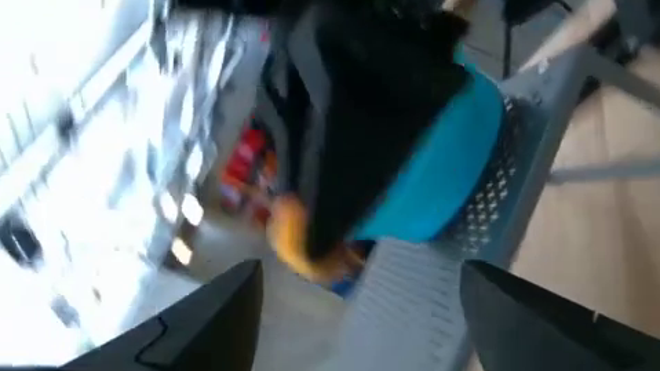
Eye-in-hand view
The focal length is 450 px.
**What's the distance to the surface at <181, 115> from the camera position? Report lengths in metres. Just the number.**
4.101

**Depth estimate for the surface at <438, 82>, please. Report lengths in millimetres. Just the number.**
138

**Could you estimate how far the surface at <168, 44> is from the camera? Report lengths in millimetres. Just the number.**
3967

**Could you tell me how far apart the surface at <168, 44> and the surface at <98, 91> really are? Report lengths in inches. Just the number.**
29.3

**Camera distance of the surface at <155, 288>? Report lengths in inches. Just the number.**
166.6

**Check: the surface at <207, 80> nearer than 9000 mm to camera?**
yes

